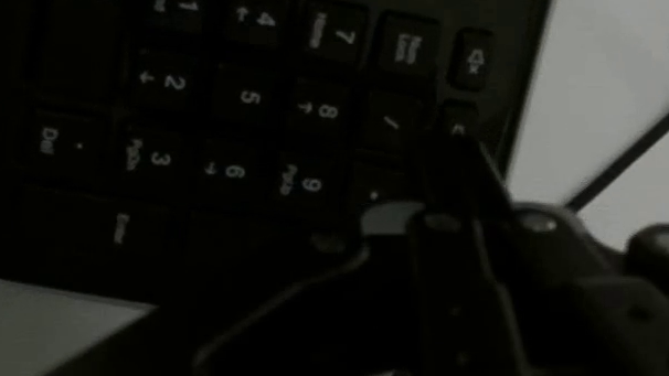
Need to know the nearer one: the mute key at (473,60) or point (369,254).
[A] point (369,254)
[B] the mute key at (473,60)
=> A
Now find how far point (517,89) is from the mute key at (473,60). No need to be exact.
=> 16 millimeters
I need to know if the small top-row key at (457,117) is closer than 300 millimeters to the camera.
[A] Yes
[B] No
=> A
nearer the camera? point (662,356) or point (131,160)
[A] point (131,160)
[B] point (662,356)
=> B
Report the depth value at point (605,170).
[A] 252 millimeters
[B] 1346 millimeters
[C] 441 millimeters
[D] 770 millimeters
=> A
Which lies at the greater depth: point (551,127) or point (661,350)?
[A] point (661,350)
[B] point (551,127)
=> B
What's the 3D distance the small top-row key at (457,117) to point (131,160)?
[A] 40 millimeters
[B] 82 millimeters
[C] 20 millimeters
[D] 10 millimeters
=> B
